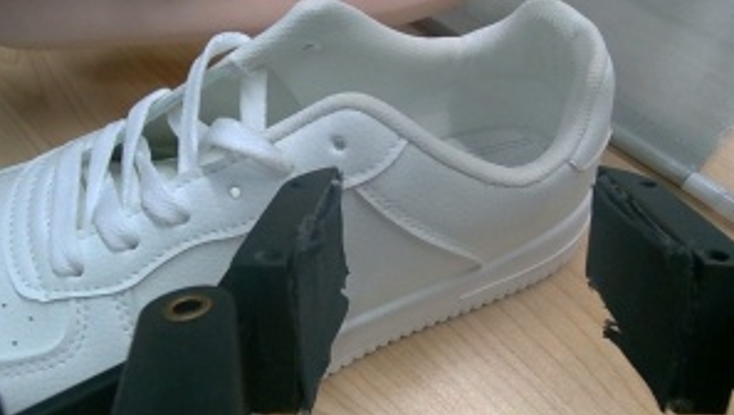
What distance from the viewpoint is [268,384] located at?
78 mm

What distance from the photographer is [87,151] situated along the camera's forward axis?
0.174 metres

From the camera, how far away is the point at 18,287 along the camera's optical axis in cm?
15.9

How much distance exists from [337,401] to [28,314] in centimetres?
10.0

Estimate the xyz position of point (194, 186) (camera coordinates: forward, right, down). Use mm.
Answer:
(153, -47, -6)

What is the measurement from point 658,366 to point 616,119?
230mm

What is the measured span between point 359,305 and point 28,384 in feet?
0.304

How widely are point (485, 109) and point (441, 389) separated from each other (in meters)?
0.114

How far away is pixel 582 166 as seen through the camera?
17.0 centimetres

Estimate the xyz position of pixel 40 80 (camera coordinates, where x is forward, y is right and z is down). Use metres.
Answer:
(0.308, -0.177, -0.070)

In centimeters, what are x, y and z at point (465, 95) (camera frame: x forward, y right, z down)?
(22.0, 4.2, -4.7)

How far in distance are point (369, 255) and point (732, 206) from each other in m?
0.183

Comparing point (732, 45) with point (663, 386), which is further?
point (732, 45)

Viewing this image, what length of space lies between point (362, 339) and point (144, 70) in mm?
211

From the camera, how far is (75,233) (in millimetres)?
159

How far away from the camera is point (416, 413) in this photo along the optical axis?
0.195 meters

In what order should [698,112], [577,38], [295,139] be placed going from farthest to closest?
[698,112] > [577,38] > [295,139]

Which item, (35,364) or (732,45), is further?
(732,45)

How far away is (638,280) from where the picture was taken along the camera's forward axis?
8.2cm

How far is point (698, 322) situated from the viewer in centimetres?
7.0

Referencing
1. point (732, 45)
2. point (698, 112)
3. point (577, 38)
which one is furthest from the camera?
point (732, 45)

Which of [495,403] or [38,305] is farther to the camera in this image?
[495,403]

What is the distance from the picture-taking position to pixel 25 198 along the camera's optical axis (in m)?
0.172
